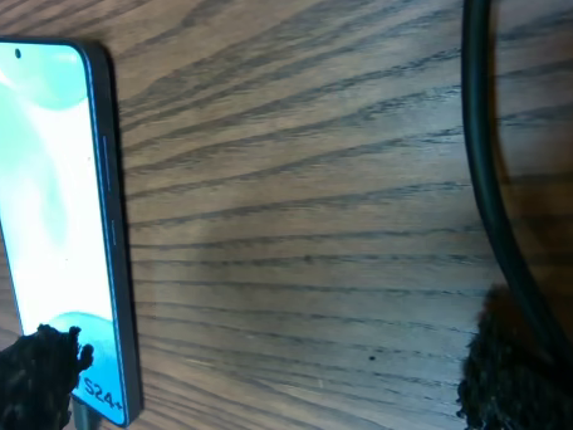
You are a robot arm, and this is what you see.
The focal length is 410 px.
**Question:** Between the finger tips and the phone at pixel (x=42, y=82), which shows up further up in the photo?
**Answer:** The phone at pixel (x=42, y=82) is further up in the photo.

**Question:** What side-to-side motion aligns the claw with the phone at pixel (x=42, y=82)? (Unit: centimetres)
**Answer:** Just about 8.0 centimetres left.

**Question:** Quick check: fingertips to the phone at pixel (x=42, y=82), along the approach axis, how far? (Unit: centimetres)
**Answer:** Roughly 6.9 centimetres.

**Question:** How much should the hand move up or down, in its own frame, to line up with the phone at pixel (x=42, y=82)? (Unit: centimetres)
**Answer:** It's 5.1 centimetres up.

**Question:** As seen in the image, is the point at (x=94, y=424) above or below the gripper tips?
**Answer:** In the image, the point at (x=94, y=424) is below the gripper tips.

